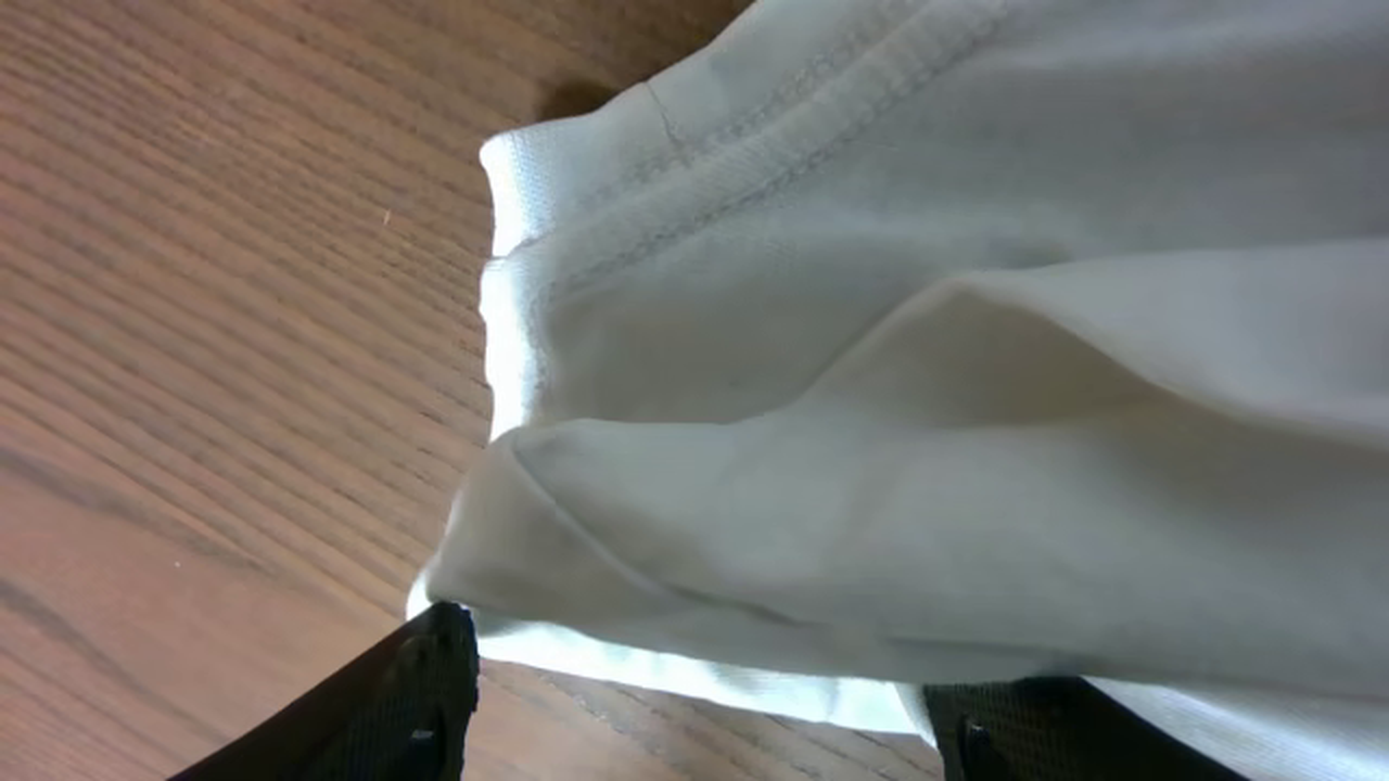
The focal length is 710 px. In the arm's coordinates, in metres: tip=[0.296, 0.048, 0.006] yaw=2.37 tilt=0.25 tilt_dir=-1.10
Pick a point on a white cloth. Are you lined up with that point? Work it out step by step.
White cloth: at (938, 274)
Going straight down, the gripper lands at: (719, 559)
Gap right in the picture ~ 0.026 m
Gap up in the picture ~ 0.051 m
Picture right, in the arm's axes = (cos(yaw), sin(yaw)) = (cos(2.37), sin(2.37)) = (-0.717, 0.697)
Picture up, in the arm's axes = (-sin(yaw), cos(yaw)) = (-0.697, -0.717)
Move = gap right * picture right + gap up * picture up = 0.026 * (-0.717, 0.697) + 0.051 * (-0.697, -0.717) = (-0.054, -0.018) m
New position = tip + move = (0.296, 0.048) + (-0.054, -0.018) = (0.242, 0.030) m
Length of the move = sqrt((-0.054)**2 + (-0.018)**2) = 0.057 m
Lined up (within 0.02 m)? 0.057 >= 0.02, so no
